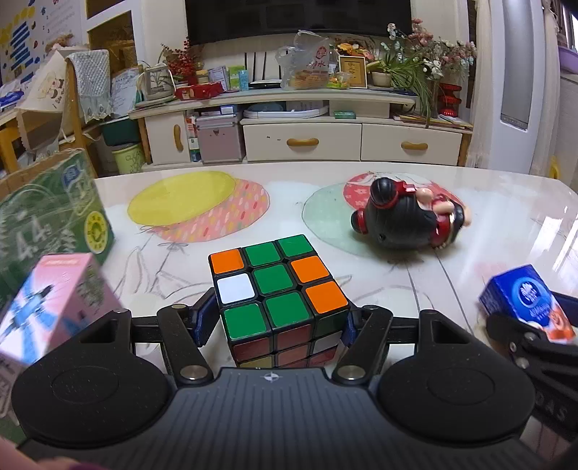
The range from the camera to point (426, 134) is 109 centimeters.
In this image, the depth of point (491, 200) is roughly 27 centimeters.
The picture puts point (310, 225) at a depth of 25 centimeters.
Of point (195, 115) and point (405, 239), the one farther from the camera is point (195, 115).
